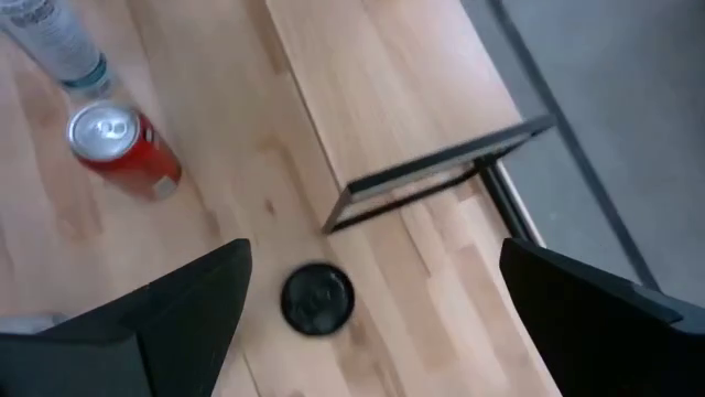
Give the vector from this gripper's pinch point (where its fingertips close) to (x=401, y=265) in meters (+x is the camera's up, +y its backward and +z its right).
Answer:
(-0.065, -0.327, 0.051)

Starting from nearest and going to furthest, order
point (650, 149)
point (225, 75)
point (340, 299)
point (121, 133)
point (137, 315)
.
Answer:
point (137, 315) → point (340, 299) → point (121, 133) → point (225, 75) → point (650, 149)

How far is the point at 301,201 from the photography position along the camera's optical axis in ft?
1.42

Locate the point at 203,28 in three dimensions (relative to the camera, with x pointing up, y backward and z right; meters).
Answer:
(0.221, -0.468, -0.194)

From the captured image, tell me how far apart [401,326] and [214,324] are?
366 mm

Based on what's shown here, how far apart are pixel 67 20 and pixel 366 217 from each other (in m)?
0.35

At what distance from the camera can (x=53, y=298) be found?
1.169ft

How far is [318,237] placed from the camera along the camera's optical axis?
1.396ft

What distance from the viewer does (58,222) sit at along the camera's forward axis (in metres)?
0.38

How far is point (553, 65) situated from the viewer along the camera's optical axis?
171.1 cm

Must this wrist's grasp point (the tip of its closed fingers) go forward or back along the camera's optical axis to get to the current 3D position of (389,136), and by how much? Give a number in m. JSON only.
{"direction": "forward", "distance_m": 0.203}

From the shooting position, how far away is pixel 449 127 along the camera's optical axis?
0.33 metres

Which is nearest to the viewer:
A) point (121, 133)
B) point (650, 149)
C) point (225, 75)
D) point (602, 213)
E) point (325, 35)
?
point (121, 133)

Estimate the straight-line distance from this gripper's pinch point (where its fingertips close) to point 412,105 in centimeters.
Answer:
24.3

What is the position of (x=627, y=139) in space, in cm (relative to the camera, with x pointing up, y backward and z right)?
(26.7, -167.1, 130.5)

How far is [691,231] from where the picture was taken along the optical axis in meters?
1.60

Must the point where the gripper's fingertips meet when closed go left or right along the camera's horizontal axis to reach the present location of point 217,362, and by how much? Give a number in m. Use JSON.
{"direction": "left", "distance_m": 0.043}

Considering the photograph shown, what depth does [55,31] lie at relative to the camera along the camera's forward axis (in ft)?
1.04

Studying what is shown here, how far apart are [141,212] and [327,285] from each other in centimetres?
25.6

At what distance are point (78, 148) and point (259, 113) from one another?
8.19 inches

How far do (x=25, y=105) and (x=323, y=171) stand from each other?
34.3 cm

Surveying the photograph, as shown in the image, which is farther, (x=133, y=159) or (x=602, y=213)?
(x=602, y=213)

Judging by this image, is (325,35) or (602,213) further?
(602,213)

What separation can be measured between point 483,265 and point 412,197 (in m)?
0.12

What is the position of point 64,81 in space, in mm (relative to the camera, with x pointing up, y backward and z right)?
(119, -367, -297)

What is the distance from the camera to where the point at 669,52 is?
187.2cm

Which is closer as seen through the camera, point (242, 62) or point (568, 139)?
point (242, 62)
